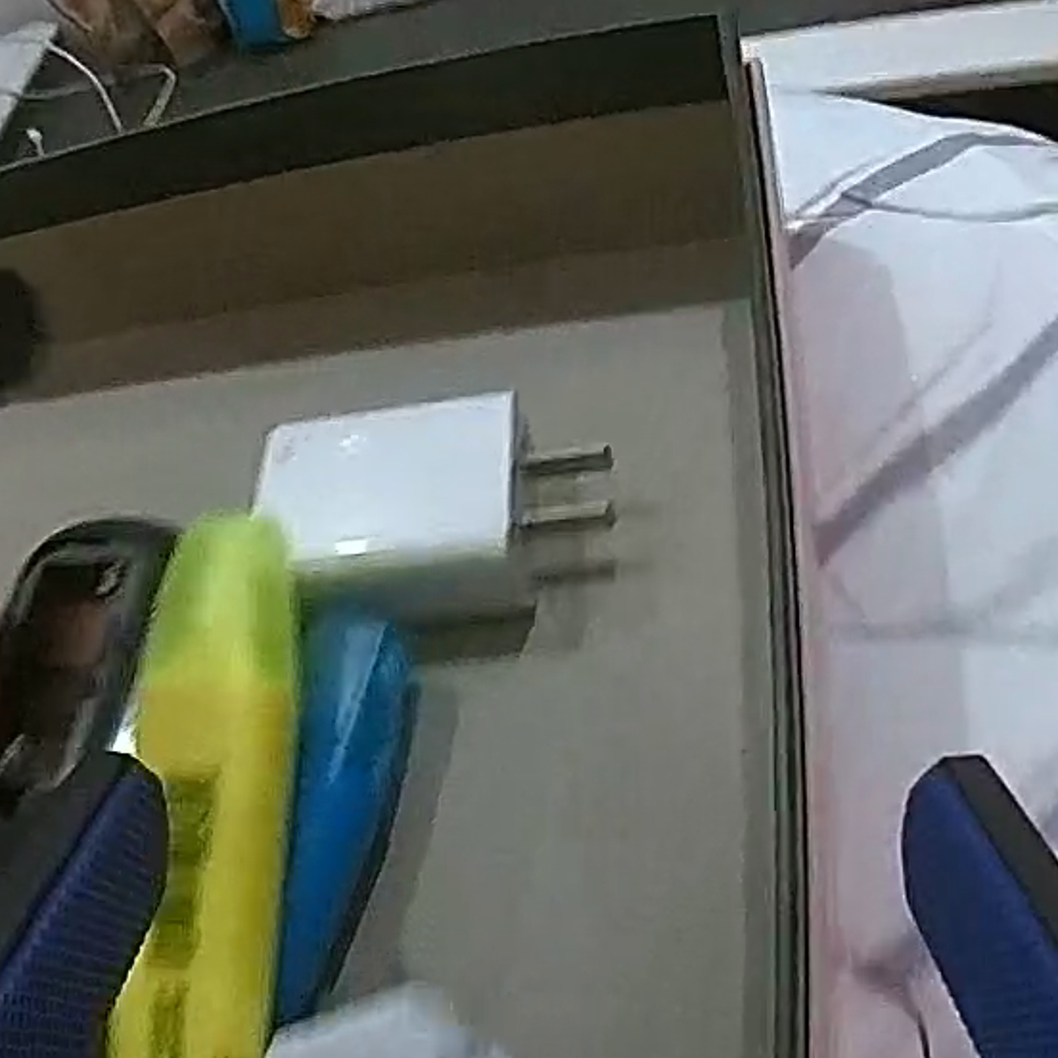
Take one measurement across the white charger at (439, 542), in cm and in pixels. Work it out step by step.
Physical span ≈ 4.0 cm
Opposite edges: (418, 404), (453, 628)
Span in the image = √((453 - 418)² + (628 - 404)²) = 227 px
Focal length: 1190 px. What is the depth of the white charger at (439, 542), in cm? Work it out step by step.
Depth = focal length · physical span / span in the image = 1190 · 4.0 / 227 = 21.0 cm
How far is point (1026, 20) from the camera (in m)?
0.772
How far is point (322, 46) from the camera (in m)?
0.971
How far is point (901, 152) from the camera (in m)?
0.252
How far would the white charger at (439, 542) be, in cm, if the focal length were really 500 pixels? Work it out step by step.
Depth = focal length · physical span / span in the image = 500 · 4.0 / 227 = 8.8 cm
